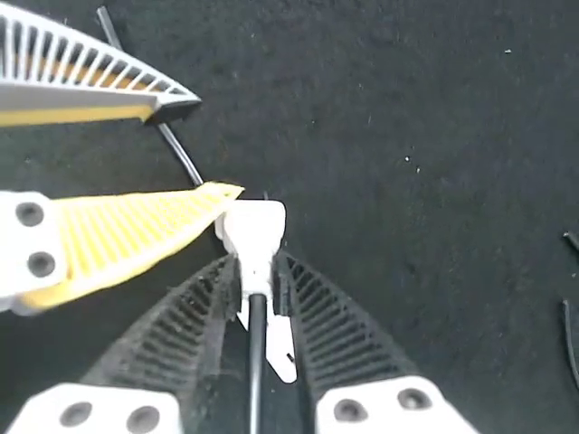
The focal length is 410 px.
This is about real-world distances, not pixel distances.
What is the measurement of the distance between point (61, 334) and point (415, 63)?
0.218m

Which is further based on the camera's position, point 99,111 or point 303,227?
point 303,227

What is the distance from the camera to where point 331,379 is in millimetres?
80

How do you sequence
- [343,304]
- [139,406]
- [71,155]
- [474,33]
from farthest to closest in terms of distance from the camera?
[474,33] → [71,155] → [343,304] → [139,406]

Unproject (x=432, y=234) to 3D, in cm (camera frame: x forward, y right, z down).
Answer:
(21.9, 7.9, 1.2)

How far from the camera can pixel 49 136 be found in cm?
18.6

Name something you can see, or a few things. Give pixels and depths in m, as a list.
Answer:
- plug (253, 225): 0.137 m

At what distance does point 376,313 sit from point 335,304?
0.389 ft

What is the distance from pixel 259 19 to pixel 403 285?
0.154 metres

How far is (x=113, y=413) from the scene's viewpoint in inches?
2.71

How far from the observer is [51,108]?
0.111 meters

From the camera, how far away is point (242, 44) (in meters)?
0.203

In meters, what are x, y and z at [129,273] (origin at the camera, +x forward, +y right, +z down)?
(0.104, -0.039, 0.016)

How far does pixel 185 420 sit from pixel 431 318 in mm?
173

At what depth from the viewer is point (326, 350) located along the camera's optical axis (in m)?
0.087

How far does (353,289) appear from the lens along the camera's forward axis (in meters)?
0.209

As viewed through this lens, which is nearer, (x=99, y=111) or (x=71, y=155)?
(x=99, y=111)

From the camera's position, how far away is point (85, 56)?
0.113m
